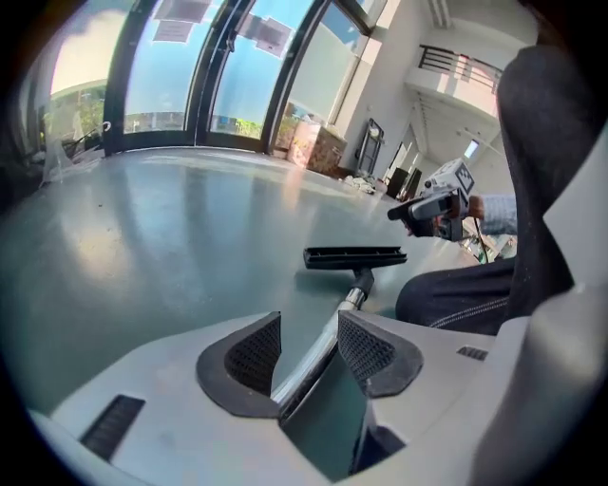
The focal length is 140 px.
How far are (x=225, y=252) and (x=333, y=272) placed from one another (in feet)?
0.799

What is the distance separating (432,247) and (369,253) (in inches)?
40.83

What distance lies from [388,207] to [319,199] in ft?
3.638

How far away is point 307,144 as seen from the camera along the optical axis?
143.4 cm

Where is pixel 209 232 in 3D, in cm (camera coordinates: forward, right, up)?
(29.7, -22.9, 2.3)

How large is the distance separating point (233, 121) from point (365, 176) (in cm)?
203.5

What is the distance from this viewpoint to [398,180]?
3.384 meters

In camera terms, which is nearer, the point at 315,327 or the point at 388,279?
the point at 315,327

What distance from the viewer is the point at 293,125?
61.56 inches

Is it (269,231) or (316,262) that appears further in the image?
(269,231)

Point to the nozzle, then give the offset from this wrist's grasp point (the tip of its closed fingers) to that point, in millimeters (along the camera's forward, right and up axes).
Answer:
(353, 256), offset (180, 89, 22)

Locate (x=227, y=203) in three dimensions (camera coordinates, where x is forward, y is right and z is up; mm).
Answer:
(418, -258, 124)

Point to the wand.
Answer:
(323, 345)

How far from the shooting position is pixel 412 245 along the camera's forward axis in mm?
731

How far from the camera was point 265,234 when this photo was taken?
0.359 metres

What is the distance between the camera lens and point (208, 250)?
258mm

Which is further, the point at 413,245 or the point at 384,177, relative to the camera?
the point at 384,177

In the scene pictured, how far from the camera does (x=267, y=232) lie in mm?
372

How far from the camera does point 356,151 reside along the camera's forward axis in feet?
7.031
